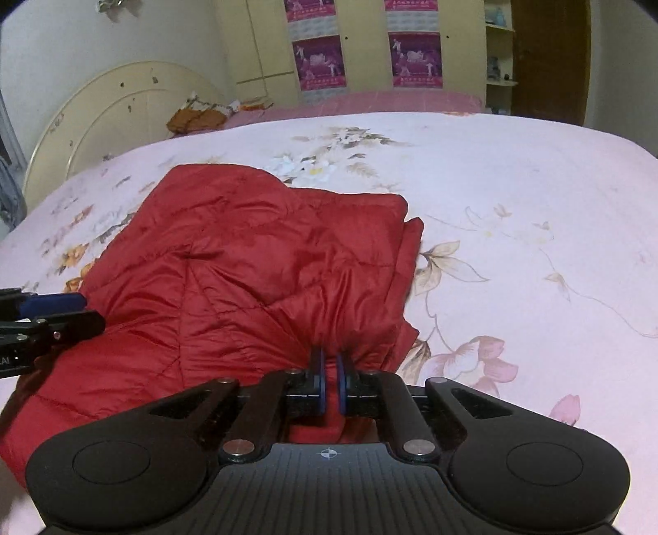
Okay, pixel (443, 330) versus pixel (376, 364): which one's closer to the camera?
pixel (376, 364)

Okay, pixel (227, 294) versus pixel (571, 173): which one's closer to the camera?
pixel (227, 294)

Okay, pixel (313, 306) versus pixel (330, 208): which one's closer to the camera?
pixel (313, 306)

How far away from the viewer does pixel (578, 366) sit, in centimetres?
14.5

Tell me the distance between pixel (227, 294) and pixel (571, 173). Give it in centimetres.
44.4

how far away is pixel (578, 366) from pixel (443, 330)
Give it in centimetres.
9.7

